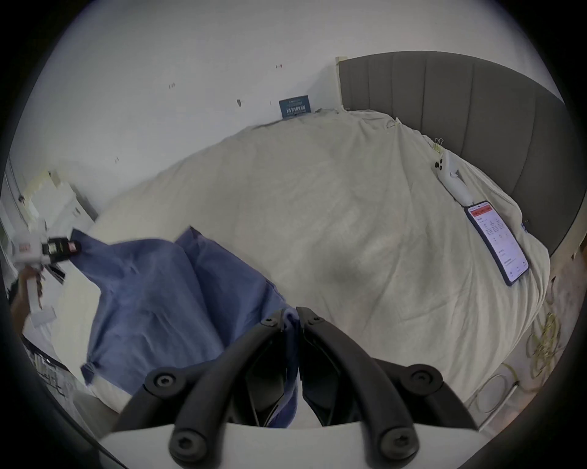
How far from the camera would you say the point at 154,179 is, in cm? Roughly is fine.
Roughly 76cm.
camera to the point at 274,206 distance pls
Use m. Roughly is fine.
Roughly 0.31m.
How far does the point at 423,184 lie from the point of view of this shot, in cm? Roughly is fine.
Roughly 27cm.
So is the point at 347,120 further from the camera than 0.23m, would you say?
Yes.
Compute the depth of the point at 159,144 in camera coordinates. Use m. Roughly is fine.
Roughly 0.79m.
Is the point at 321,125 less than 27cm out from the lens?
No.
